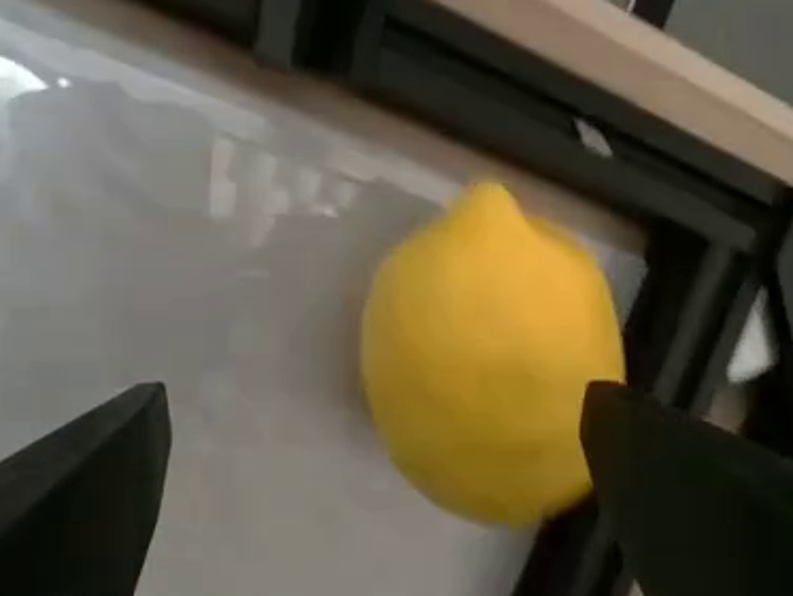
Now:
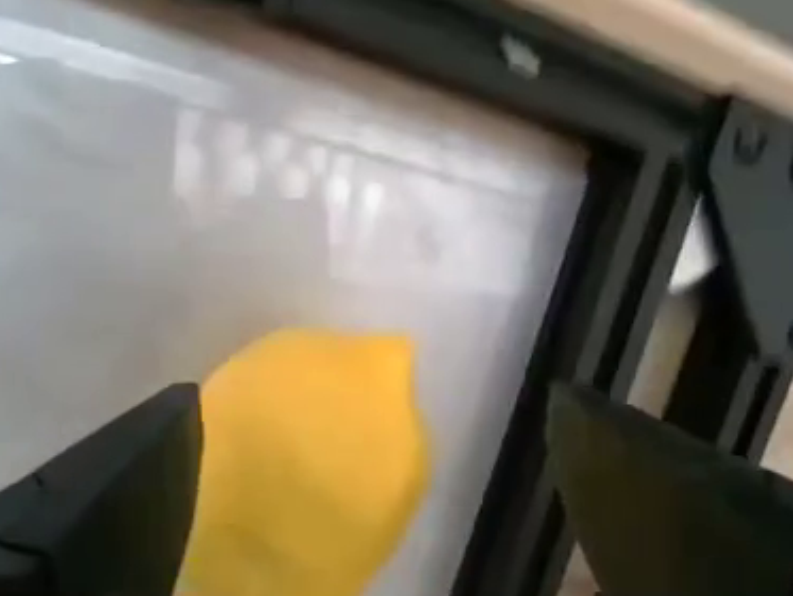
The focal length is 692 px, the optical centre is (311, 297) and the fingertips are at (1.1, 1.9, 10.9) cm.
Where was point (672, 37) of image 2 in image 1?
[749, 128]
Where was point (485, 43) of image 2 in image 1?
[559, 123]
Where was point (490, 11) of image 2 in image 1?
[567, 94]
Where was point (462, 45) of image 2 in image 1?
[535, 123]
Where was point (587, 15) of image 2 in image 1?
[664, 103]
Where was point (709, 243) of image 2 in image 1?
[770, 338]
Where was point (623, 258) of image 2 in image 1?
[684, 341]
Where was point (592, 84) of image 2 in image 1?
[662, 169]
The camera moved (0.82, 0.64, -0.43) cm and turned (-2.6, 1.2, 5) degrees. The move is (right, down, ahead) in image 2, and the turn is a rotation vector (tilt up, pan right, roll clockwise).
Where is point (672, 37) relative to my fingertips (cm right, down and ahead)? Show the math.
In image 1: (749, 128)
Lens distortion: small
Corrected for the turn = (749, 128) rotated by (2.6, -1.2, -5) degrees = (717, 60)
Disparity in x = 717 - 672 = 45 px
Pixels from centre = 717 - 311 = 406 px
Depth = (focal length * move right - pixels from centre * move ahead) / disparity = (692 * 0.82 - 406 * (-0.43)) / 45 = (567.44 - (-174.58)) / 45 = 742.02 / 45 = 16.5 cm
Right of the camera = (x - centre x) * depth / focal length = (672 - 311) * 16.5 / 692 = 8.6 cm
Down from the camera = (y - centre y) * depth / focal length = (37 - 297) * 16.5 / 692 = -6.2 cm
From the fingertips = (right, down, depth) - fingertips = (8.6, -6.2, 16.5) - (1.1, 1.9, 10.9) = (7.5, -8.1, 5.6) cm
Between the fingers? no
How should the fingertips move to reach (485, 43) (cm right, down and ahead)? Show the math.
In image 1: (559, 123)
Lens distortion: small
Corrected for the turn = (559, 123) rotated by (2.6, -1.2, -5) degrees = (528, 70)
Disparity in x = 528 - 485 = 43 px
Pixels from centre = 528 - 311 = 217 px
Depth = (focal length * move right - pixels from centre * move ahead) / disparity = (692 * 0.82 - 217 * (-0.43)) / 43 = (567.44 - (-93.31)) / 43 = 660.75 / 43 = 15.4 cm
Right of the camera = (x - centre x) * depth / focal length = (485 - 311) * 15.4 / 692 = 3.9 cm
Down from the camera = (y - centre y) * depth / focal length = (43 - 297) * 15.4 / 692 = -5.7 cm
From the fingertips = (right, down, depth) - fingertips = (3.9, -5.7, 15.4) - (1.1, 1.9, 10.9) = (2.8, -7.6, 4.5) cm
Between the fingers? no
